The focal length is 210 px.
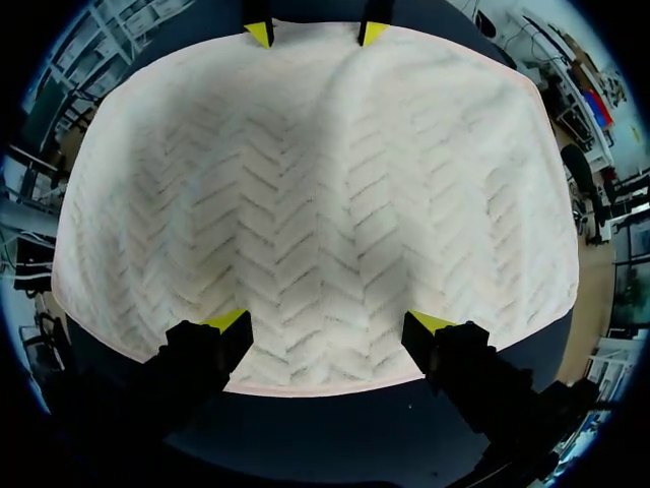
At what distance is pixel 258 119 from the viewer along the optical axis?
126mm

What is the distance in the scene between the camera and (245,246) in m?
0.115

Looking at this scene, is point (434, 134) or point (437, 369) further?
point (434, 134)

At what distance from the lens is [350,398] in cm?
10.6

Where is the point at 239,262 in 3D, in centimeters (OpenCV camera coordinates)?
(-5.2, 1.2, 11.5)

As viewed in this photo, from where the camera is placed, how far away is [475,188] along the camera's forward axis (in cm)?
12.0

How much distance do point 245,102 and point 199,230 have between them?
0.336ft

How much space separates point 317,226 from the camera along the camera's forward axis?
0.385ft

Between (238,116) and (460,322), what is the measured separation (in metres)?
0.208

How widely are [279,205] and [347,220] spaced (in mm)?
39

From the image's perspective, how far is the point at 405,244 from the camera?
0.115m

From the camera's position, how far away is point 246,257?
115mm

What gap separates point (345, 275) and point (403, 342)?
4.9 centimetres

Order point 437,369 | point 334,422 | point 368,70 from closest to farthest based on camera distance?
1. point 437,369
2. point 334,422
3. point 368,70

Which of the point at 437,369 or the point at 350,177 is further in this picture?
the point at 350,177

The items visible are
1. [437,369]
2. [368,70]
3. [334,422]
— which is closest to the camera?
[437,369]

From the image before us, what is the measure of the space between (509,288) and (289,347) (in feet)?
0.509

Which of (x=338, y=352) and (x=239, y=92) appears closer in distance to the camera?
(x=338, y=352)

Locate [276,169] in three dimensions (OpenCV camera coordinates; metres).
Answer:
(-0.032, -0.043, 0.120)

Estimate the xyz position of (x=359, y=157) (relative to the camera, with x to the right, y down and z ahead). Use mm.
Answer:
(17, -51, 120)

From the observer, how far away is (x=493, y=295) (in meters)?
0.112

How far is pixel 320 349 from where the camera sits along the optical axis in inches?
4.23

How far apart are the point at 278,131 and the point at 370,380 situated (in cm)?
16.6
